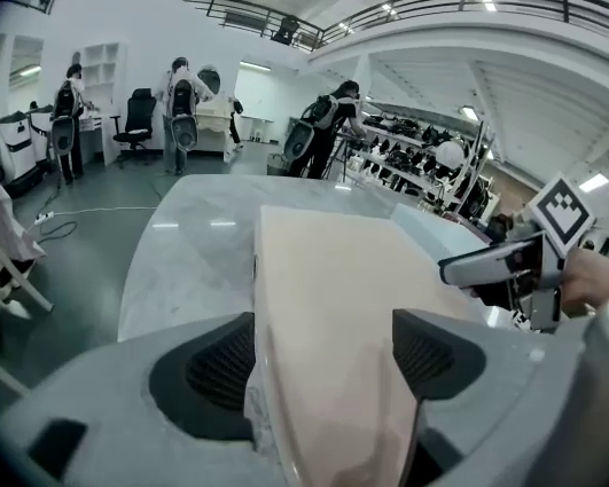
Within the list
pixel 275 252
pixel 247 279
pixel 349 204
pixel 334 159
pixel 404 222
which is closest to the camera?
pixel 275 252

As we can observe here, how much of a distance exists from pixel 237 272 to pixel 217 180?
299 millimetres

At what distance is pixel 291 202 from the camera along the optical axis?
0.398m

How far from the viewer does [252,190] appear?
398 mm

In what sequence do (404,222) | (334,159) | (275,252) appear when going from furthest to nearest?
(334,159) > (404,222) > (275,252)

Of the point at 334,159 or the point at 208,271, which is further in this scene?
the point at 334,159

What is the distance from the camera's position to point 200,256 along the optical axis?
0.214m

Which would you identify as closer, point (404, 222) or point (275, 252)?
point (275, 252)

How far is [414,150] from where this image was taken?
2081mm

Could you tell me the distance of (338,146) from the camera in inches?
90.36

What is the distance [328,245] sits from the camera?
196mm

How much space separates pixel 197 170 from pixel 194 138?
0.490 metres

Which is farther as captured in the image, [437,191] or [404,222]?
[437,191]

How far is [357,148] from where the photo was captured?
245.4cm

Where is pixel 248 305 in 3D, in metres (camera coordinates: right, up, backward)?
(-0.060, -0.066, -0.178)

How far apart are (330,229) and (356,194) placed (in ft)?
1.340

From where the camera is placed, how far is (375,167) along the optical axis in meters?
2.819

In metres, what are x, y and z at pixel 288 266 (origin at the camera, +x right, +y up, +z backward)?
(-0.015, -0.021, -0.159)

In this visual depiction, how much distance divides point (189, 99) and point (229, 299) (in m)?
2.465

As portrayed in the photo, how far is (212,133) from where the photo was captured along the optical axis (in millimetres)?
2429

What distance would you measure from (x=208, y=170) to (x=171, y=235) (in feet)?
8.328

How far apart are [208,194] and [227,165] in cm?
266.2

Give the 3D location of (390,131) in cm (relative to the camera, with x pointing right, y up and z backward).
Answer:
(110.6, 147.2, -181.5)
